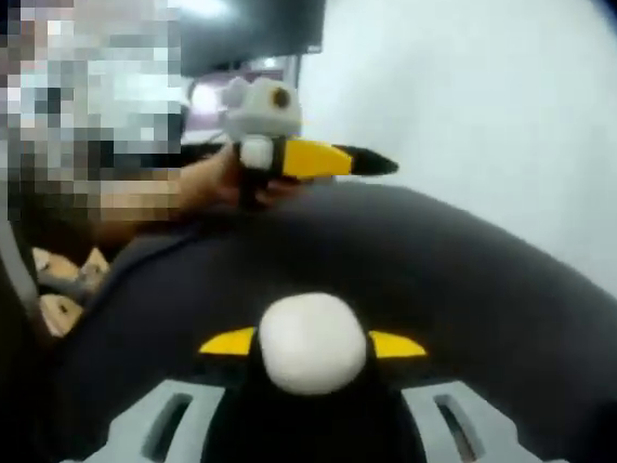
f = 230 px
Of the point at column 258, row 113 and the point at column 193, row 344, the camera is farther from the point at column 258, row 113.
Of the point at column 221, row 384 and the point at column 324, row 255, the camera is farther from the point at column 324, row 255.
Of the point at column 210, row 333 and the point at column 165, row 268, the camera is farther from the point at column 165, row 268.
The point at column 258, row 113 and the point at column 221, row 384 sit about twenty-two centimetres from each other.
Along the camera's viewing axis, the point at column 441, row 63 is forty-eight centimetres out.
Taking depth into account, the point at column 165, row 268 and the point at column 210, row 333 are nine centimetres apart.
